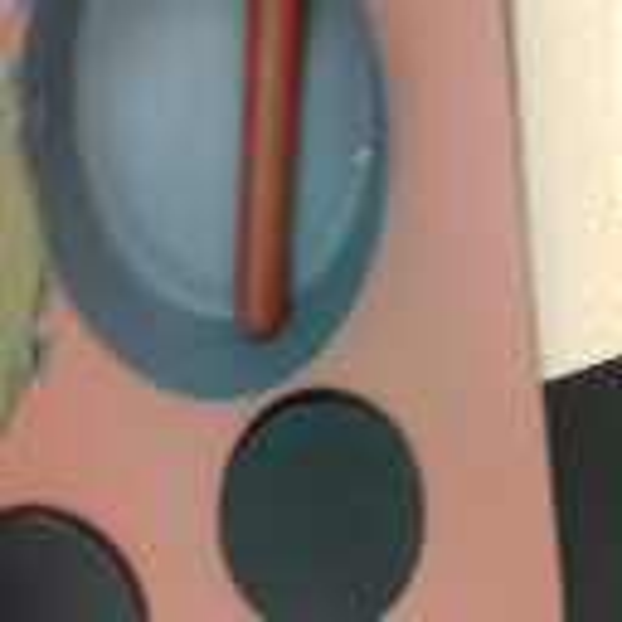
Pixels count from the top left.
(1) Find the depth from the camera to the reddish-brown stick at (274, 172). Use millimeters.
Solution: It's 286mm away.
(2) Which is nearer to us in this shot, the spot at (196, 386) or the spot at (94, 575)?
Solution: The closer one is the spot at (196, 386).
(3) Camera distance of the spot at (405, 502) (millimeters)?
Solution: The spot at (405, 502) sits about 344mm away.
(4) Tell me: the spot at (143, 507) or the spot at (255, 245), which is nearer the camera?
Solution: It's the spot at (255, 245).
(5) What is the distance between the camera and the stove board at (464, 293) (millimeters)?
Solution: Maybe 313mm.
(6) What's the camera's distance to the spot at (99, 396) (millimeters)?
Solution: I'd estimate 335mm.
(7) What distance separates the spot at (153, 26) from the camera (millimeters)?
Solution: 285mm, roughly.
